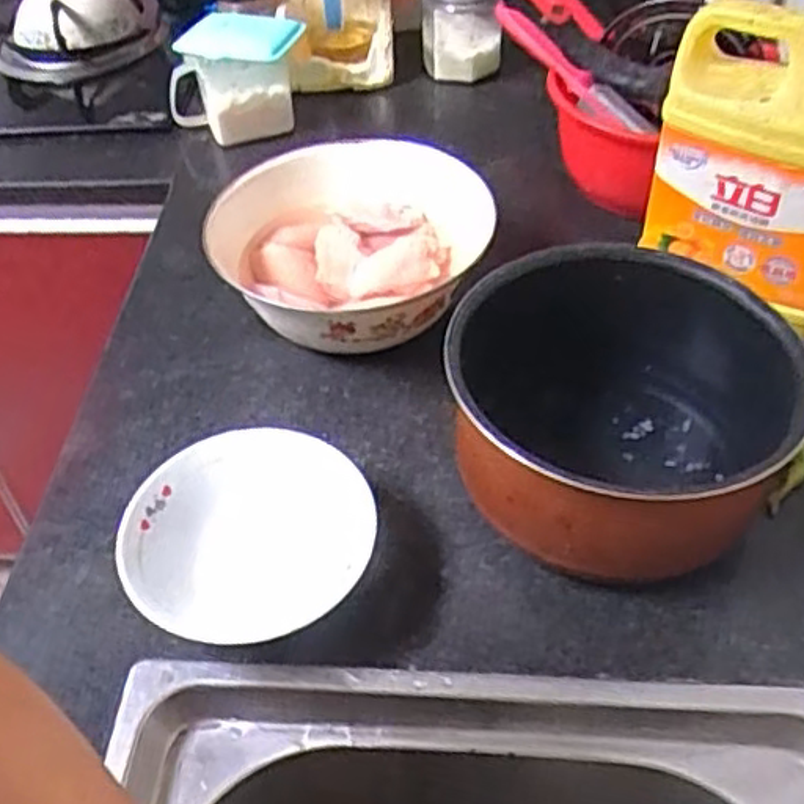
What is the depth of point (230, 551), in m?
0.523
